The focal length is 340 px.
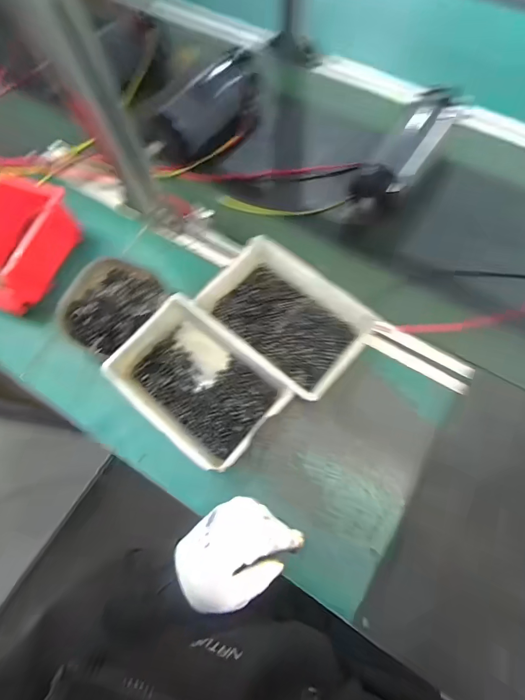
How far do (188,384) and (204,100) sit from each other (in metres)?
0.472

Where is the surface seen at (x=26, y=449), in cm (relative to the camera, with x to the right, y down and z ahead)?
(-45.6, 19.3, 65.1)

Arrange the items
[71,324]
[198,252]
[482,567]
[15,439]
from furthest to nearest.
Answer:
[15,439], [198,252], [71,324], [482,567]

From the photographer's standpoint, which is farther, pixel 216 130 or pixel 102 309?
pixel 216 130

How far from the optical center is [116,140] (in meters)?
0.411

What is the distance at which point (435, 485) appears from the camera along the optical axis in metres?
0.391

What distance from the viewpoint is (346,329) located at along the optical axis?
45.5cm

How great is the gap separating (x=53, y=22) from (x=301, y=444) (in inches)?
19.40

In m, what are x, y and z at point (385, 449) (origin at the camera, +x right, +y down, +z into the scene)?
(0.154, 0.125, 0.422)

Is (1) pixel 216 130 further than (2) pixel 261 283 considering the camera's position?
Yes

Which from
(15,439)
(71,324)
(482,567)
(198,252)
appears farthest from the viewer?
(15,439)

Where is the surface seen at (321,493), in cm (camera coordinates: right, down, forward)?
(7.1, 17.2, 40.4)

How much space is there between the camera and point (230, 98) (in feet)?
1.904

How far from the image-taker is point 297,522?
39.4cm

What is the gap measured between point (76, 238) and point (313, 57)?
53.5 cm

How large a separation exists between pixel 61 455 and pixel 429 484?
28.47 inches

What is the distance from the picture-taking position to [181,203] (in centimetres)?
54.5

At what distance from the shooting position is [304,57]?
2.010 ft

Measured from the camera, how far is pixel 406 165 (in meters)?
0.485

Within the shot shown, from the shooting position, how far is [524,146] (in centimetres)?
53.4

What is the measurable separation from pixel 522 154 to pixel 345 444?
1.816 ft

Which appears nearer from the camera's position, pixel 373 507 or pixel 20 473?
pixel 373 507

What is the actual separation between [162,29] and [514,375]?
0.840 metres
